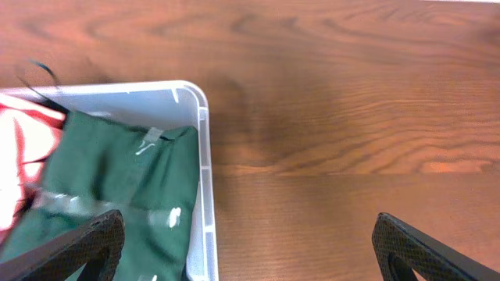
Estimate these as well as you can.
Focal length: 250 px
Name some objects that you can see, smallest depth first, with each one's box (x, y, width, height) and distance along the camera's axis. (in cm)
red cloth: [0, 94, 66, 137], 20.8 cm
dark green cloth: [1, 112, 198, 169], 21.1 cm
white plastic bin: [0, 80, 218, 201], 27.4 cm

